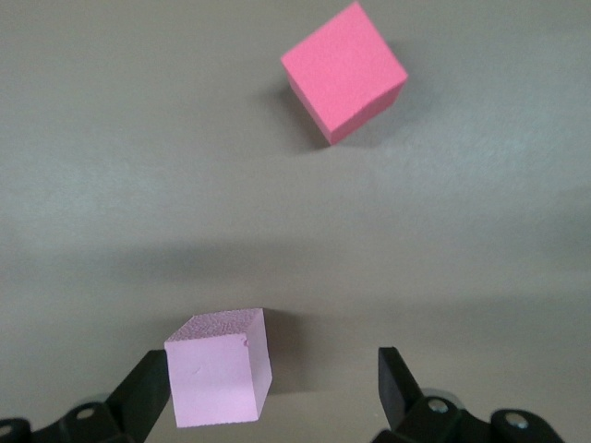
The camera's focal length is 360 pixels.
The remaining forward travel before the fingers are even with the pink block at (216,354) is 7 cm.
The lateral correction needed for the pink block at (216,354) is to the left.
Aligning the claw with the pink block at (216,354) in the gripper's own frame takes 4 cm left and 4 cm down.
